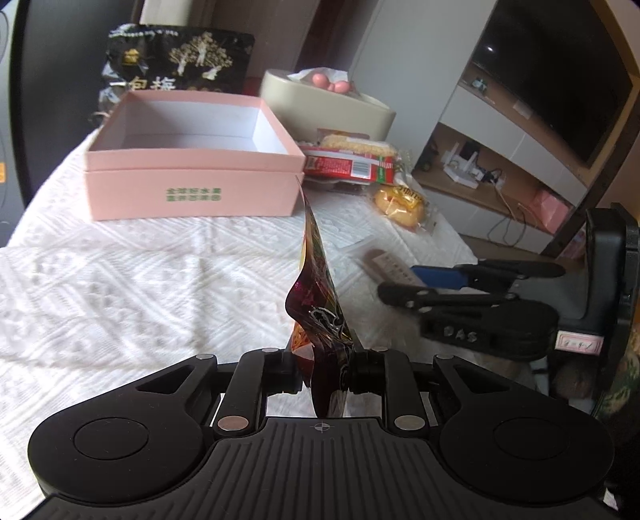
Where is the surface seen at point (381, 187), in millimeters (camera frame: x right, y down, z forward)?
(74, -94, 357)

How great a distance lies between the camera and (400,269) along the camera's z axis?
0.896 ft

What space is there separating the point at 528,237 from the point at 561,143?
74.5 cm

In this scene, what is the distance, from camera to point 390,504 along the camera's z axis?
3.8 cm

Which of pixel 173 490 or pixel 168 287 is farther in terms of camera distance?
pixel 168 287

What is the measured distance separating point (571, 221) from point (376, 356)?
270.1 centimetres

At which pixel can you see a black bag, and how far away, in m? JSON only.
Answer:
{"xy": [176, 64], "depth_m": 0.332}

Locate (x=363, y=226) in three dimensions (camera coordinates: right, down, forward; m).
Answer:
(0.048, -0.042, 0.333)

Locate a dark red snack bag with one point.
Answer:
[316,280]

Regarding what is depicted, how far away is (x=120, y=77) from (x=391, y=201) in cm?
43.7

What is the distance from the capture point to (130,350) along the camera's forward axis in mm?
145

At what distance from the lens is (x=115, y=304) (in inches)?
6.30

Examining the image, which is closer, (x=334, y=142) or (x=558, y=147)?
(x=334, y=142)

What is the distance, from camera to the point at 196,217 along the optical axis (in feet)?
0.831

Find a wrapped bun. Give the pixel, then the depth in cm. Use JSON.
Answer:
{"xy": [400, 200], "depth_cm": 35.0}

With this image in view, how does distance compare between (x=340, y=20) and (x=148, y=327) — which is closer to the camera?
(x=148, y=327)

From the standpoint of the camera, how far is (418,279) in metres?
0.259

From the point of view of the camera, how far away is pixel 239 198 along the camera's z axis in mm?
257

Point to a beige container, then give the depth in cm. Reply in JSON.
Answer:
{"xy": [328, 107], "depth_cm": 42.1}

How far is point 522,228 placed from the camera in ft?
5.578

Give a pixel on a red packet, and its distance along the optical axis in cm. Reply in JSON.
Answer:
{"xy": [348, 166], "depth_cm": 33.7}

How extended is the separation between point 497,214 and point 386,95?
1055 mm
